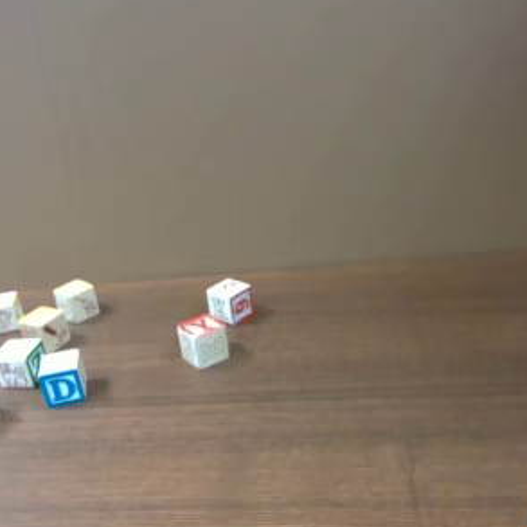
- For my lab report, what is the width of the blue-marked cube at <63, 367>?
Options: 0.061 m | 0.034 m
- 0.034 m
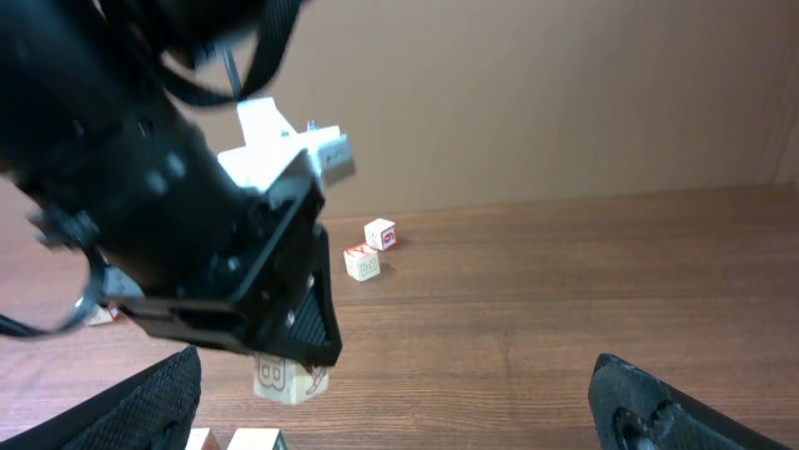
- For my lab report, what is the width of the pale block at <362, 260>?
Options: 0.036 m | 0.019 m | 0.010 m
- 0.036 m
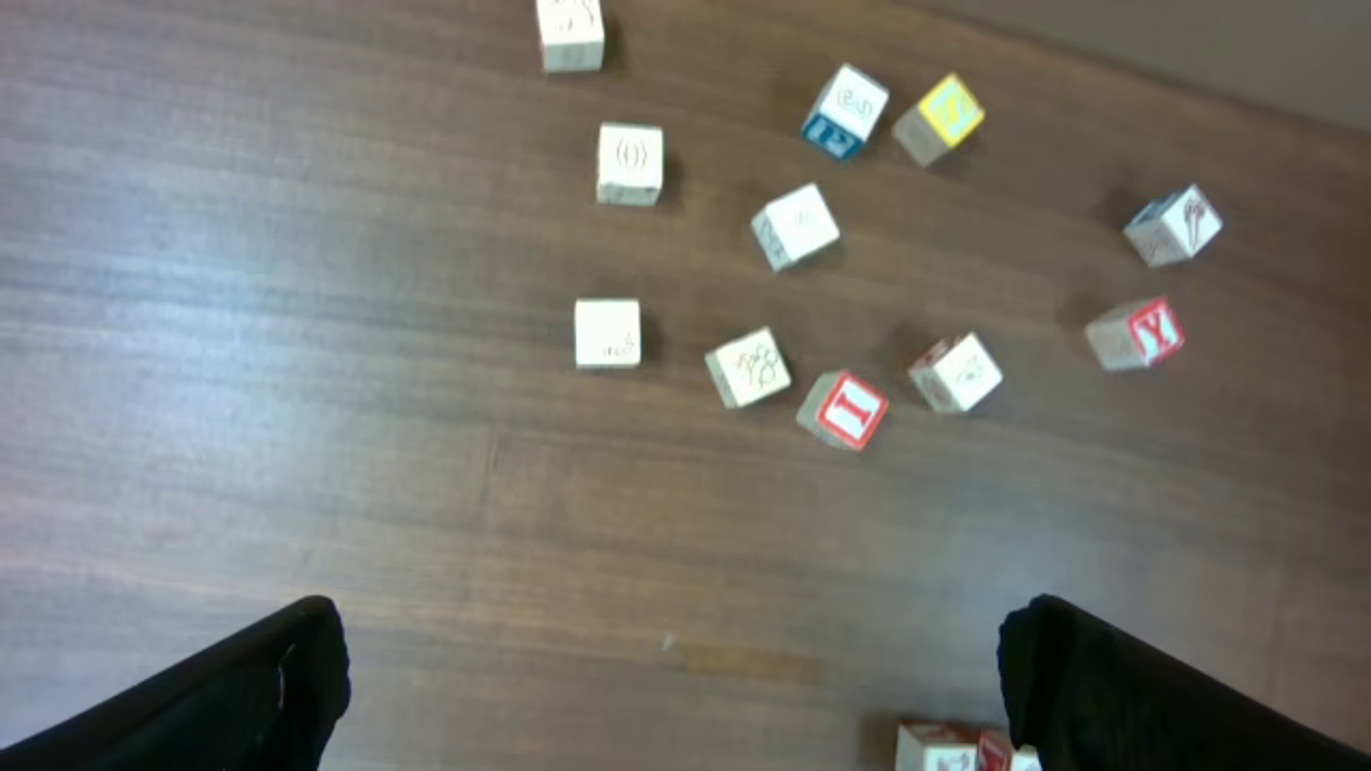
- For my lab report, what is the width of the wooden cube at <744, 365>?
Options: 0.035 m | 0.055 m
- 0.035 m
